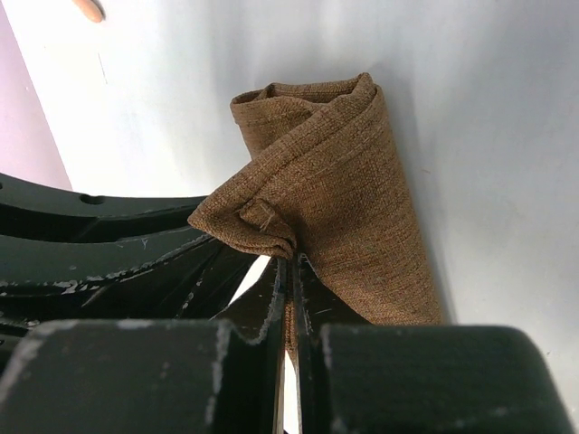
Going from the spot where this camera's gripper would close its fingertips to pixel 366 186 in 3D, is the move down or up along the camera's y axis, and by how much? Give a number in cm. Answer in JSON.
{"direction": "up", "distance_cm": 2.7}

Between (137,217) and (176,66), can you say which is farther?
(176,66)

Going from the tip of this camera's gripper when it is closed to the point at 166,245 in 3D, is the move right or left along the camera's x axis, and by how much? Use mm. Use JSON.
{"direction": "left", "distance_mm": 48}

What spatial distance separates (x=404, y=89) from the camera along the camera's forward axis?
0.458 feet

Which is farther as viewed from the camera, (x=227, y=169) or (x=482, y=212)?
(x=227, y=169)

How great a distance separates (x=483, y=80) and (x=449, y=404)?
12.1 centimetres

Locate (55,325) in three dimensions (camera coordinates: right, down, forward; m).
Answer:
(-0.024, 0.011, 0.034)

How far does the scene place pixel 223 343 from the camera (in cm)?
3.4

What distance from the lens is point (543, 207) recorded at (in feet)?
0.40

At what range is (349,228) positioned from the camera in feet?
0.47

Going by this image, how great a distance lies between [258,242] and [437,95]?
8.7 cm

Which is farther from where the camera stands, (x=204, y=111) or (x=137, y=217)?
(x=204, y=111)

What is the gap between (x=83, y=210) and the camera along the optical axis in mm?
131

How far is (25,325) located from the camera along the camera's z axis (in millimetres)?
103

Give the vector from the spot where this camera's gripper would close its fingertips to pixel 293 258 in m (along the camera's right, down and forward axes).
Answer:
(0.001, 0.000, -0.015)

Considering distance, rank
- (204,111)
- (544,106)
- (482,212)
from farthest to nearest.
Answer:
(204,111) > (482,212) > (544,106)

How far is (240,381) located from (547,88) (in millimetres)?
123

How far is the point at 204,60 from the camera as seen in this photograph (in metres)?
0.21

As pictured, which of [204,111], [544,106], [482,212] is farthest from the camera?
[204,111]

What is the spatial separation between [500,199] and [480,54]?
0.05m

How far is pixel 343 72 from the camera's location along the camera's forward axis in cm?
15.4

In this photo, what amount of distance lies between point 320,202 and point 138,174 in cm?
26.9

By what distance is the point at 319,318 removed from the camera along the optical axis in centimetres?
7.9

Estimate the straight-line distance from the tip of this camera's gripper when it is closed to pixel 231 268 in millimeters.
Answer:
33

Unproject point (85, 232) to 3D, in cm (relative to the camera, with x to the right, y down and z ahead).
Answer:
(-7.7, 0.7, 12.9)

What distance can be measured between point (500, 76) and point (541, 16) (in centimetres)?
1.8

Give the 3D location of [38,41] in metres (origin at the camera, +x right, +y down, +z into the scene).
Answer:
(-0.290, -0.195, 0.397)
